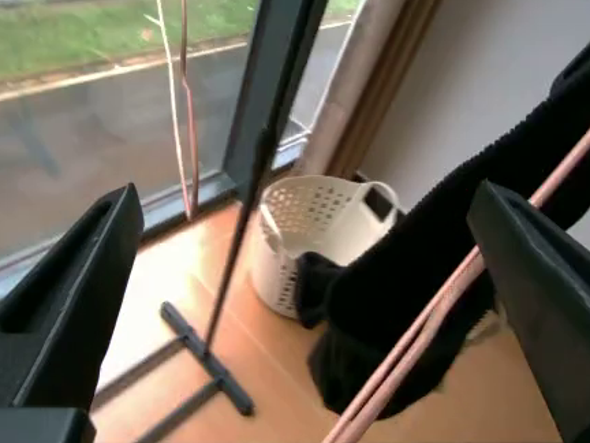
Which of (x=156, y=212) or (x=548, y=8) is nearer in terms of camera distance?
(x=548, y=8)

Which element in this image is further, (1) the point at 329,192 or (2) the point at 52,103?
(1) the point at 329,192

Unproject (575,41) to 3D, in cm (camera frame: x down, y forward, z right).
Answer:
(-45.0, 113.2, 70.1)

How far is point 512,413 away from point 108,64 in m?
1.54

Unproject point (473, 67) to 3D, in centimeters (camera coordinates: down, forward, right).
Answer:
(-44.4, 129.9, 51.2)

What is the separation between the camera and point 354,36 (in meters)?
1.25

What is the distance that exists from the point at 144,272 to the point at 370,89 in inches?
36.13

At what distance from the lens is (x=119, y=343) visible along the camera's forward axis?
124.2 centimetres

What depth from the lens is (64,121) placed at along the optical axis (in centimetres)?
102.4

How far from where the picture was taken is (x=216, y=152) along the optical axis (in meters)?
1.57

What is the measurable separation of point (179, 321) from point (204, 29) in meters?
0.82

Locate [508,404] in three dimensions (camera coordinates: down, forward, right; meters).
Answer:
(0.584, 1.453, 0.682)

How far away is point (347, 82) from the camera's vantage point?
1.33m

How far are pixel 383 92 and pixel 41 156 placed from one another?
0.96 m

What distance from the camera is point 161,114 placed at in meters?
1.25

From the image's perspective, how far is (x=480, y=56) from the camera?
1272 mm

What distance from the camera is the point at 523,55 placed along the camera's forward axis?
3.968 feet

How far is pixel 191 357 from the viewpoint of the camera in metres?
1.27

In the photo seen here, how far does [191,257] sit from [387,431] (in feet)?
2.66

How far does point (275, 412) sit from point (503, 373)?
0.81 metres

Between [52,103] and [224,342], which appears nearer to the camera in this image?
[52,103]
